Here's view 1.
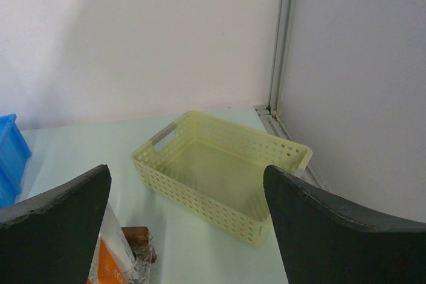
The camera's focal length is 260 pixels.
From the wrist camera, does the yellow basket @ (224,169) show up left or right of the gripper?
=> right
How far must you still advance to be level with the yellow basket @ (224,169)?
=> 226 mm
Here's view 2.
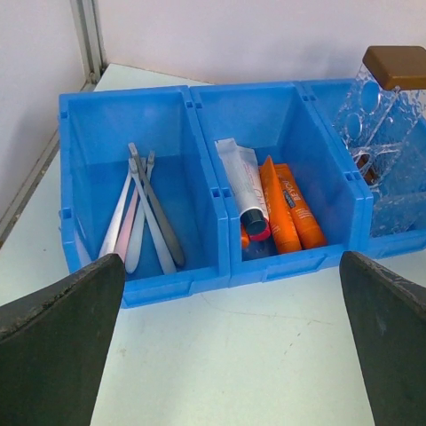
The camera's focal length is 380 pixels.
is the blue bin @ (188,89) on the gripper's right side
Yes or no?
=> no
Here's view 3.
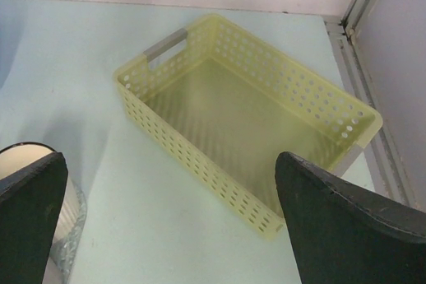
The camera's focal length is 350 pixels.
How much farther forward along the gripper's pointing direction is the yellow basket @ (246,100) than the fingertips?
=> 288 mm
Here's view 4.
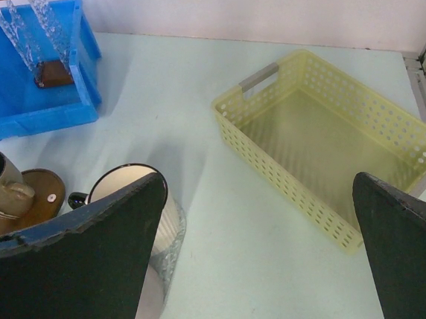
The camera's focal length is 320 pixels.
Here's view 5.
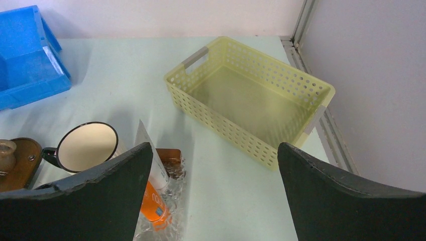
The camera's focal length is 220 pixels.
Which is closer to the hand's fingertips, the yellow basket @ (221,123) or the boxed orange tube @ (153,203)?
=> the boxed orange tube
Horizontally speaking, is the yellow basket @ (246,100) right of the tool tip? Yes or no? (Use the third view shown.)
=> yes
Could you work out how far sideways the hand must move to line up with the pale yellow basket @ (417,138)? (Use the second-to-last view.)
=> right 236 mm
